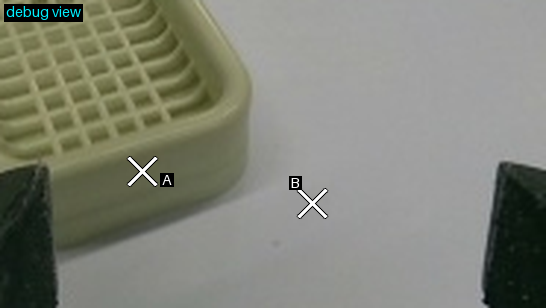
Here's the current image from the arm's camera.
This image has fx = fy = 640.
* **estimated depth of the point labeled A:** 173 mm
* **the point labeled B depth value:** 203 mm
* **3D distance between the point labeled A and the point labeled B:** 58 mm
